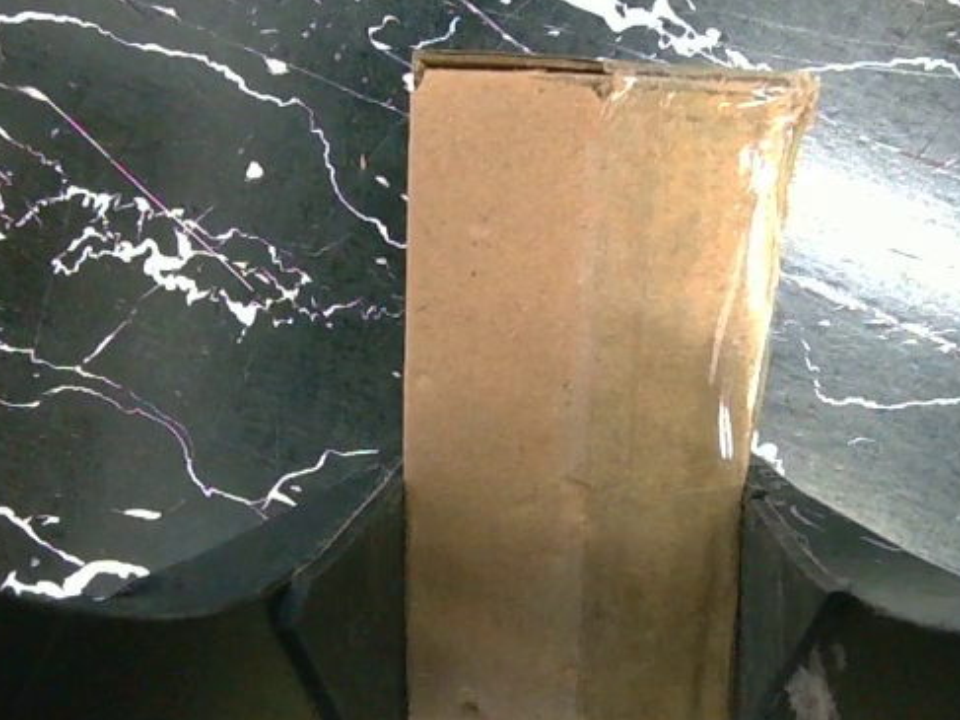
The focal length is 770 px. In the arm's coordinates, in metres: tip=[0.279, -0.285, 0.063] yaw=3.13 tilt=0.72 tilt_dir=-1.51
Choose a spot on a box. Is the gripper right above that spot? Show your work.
Box: at (576, 322)
Spot straight below the gripper: (568, 450)
Gap right in the picture: about 0.004 m
Gap up in the picture: about 0.029 m
Picture right, in the arm's axes = (cos(yaw), sin(yaw)) = (cos(3.13), sin(3.13)) = (-1.000, 0.012)
Picture up, in the arm's axes = (-sin(yaw), cos(yaw)) = (-0.012, -1.000)
Move = gap right * picture right + gap up * picture up = 0.004 * (-1.000, 0.012) + 0.029 * (-0.012, -1.000) = (-0.004, -0.029) m
Target = tip + move = (0.279, -0.285) + (-0.004, -0.029) = (0.275, -0.314) m
Distance to move = sqrt((-0.004)^2 + (-0.029)^2) = 0.029 m
Lined up (within 0.02 m)? 0.029 >= 0.02, so no
